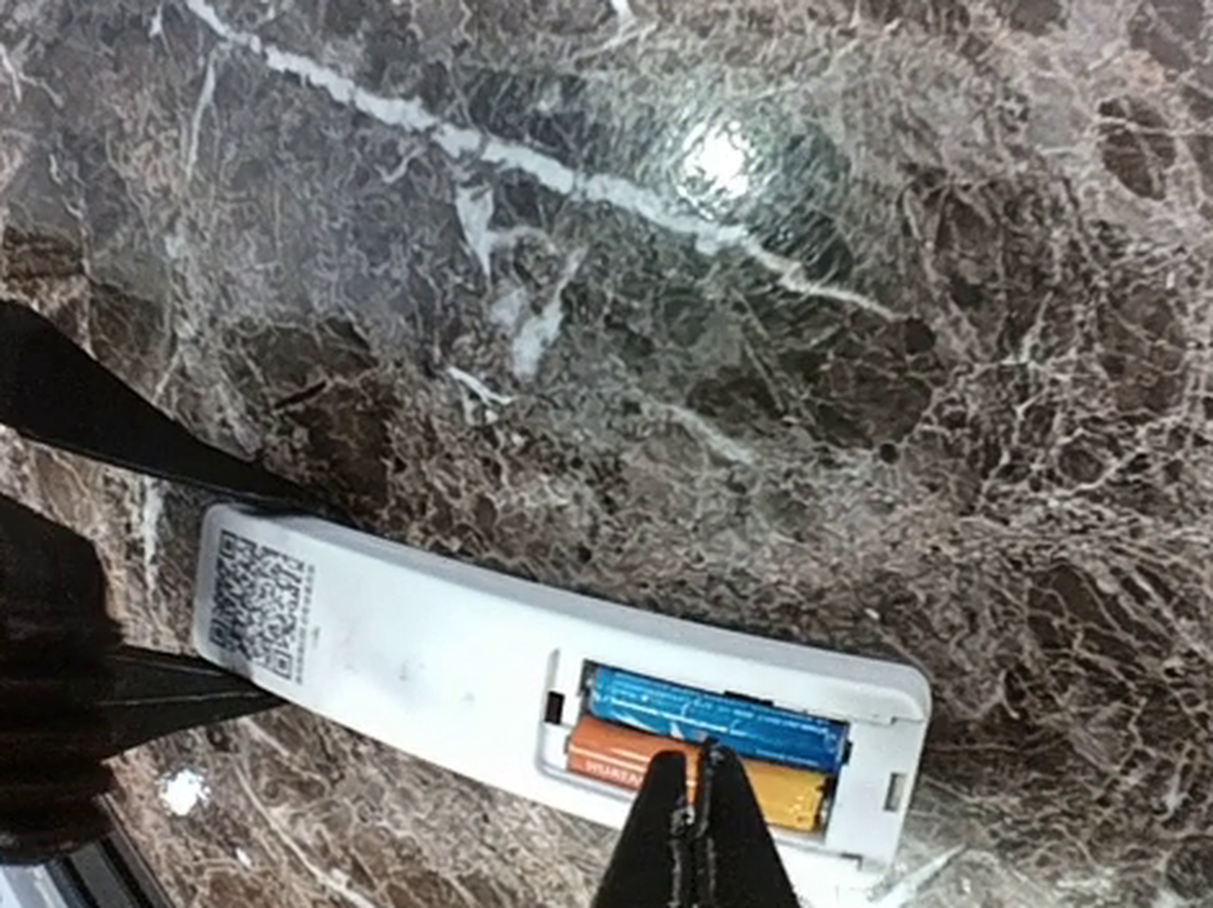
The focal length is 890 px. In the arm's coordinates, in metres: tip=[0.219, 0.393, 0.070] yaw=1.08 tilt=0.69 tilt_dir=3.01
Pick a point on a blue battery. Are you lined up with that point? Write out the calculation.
Blue battery: pixel (775, 733)
Spot straight below the gripper: (761, 712)
Offset right in the image ≈ 0.002 m
Offset up in the image ≈ -0.004 m
Image right, in the arm's axes = (cos(yaw), sin(yaw)) = (cos(1.08), sin(1.08)) = (0.471, 0.882)
Image up, in the arm's axes = (-sin(yaw), cos(yaw)) = (-0.882, 0.471)
Move = offset right × image right + offset up × image up = 0.002 × (0.471, 0.882) + (-0.004) × (-0.882, 0.471) = (0.004, 0.000) m
Target = tip + move = (0.219, 0.393) + (0.004, 0.000) = (0.223, 0.393) m
Length of the move = √(0.004² + 0.000²) = 0.004 m
Lined up (within 0.02 m)? 0.004 < 0.02, so yes
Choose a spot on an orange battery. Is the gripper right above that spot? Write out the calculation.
Orange battery: pixel (602, 751)
Spot straight below the gripper: (761, 712)
Offset right in the image ≈ -0.027 m
Offset up in the image ≈ -0.009 m
Image right, in the arm's axes = (cos(yaw), sin(yaw)) = (cos(1.08), sin(1.08)) = (0.471, 0.882)
Image up, in the arm's axes = (-sin(yaw), cos(yaw)) = (-0.882, 0.471)
Move = offset right × image right + offset up × image up = -0.027 × (0.471, 0.882) + (-0.009) × (-0.882, 0.471) = (-0.005, -0.028) m
Target = tip + move = (0.219, 0.393) + (-0.005, -0.028) = (0.214, 0.365) m
Length of the move = √((-0.005)² + (-0.028)²) = 0.028 m
Lined up (within 0.02 m)? 0.028 ≥ 0.02, so no
